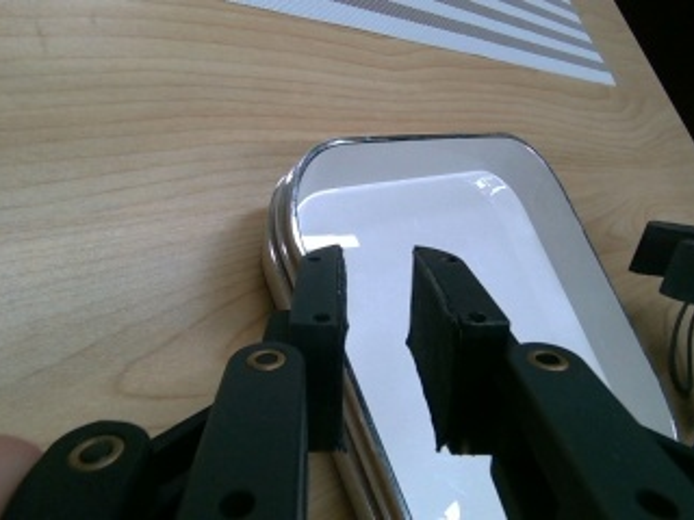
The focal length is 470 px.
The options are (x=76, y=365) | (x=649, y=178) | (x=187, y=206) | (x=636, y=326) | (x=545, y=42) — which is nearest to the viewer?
(x=76, y=365)

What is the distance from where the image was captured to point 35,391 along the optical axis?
10.0 centimetres

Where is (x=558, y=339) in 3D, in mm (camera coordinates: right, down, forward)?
(92, 35, 208)

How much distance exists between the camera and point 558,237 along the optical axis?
21.6 centimetres

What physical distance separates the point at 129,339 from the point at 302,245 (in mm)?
50

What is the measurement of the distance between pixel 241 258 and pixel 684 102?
730mm

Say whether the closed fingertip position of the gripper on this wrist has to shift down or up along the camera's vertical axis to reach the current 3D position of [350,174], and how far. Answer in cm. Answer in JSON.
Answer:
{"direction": "up", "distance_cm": 3.7}

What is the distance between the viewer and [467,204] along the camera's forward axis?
0.211m

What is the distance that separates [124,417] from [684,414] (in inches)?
12.32

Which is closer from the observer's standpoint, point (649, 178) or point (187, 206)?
point (187, 206)

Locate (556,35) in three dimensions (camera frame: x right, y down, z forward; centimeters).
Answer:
(17.7, -19.0, 40.0)

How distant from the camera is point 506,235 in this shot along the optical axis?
216 millimetres

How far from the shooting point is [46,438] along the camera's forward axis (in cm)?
9.8

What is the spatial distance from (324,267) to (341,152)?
0.188 feet

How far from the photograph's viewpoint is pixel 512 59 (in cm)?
32.4

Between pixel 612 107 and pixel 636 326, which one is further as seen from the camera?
pixel 612 107

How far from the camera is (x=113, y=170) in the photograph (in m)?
0.128

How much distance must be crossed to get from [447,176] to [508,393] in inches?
6.12

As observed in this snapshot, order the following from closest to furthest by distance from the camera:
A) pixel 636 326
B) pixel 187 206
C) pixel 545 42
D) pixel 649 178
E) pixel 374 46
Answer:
pixel 187 206 < pixel 374 46 < pixel 636 326 < pixel 545 42 < pixel 649 178

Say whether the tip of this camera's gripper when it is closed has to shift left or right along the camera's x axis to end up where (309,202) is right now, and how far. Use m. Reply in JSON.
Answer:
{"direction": "left", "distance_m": 0.020}

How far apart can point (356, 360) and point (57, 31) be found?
0.428ft

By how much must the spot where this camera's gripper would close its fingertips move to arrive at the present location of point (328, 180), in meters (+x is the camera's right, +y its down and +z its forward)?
(-0.013, -0.034, 0.046)

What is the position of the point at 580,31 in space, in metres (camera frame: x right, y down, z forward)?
(0.220, -0.216, 0.446)

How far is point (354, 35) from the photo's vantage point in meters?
0.221

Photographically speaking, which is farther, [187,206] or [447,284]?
[187,206]

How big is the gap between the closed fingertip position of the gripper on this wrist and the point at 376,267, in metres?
0.053

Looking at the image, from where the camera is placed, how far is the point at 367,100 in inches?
8.19
